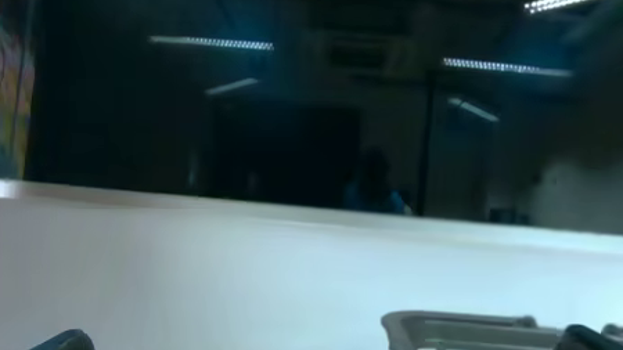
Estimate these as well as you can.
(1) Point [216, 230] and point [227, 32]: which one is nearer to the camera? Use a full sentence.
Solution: Between point [216, 230] and point [227, 32], the one that comes first in depth is point [216, 230].
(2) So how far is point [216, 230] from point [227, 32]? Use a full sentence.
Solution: The distance of point [216, 230] from point [227, 32] is about 33.9 cm.
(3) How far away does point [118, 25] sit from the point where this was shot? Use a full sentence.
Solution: The z-distance from the camera to point [118, 25] is 79.7 cm.
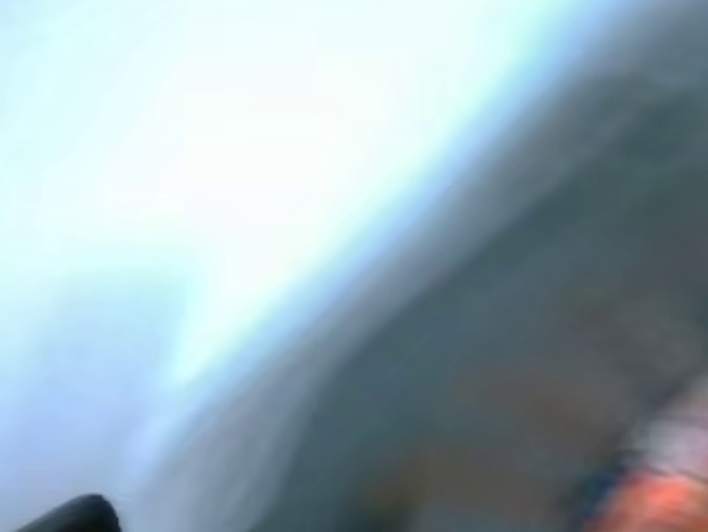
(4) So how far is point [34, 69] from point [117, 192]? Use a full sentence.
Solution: The distance of point [34, 69] from point [117, 192] is about 4.5 cm.
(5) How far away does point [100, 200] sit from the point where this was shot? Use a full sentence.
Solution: The z-distance from the camera to point [100, 200] is 24.6 cm.
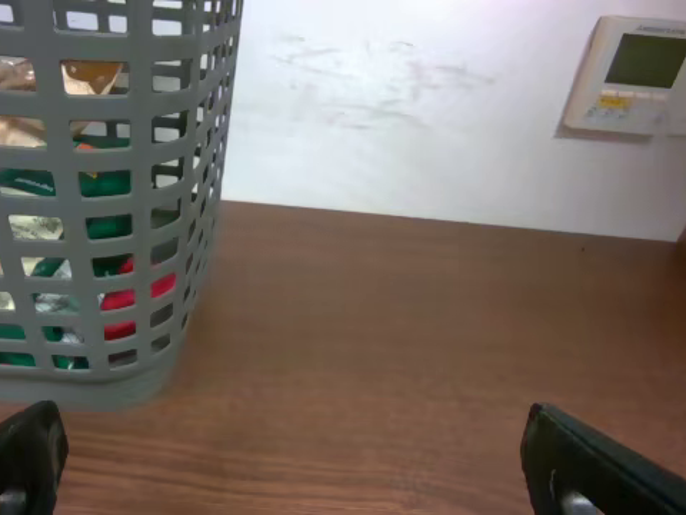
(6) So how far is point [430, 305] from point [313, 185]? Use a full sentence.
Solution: The distance of point [430, 305] from point [313, 185] is about 24.1 cm.
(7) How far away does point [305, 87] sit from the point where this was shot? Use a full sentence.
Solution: The z-distance from the camera to point [305, 87] is 55.0 cm.
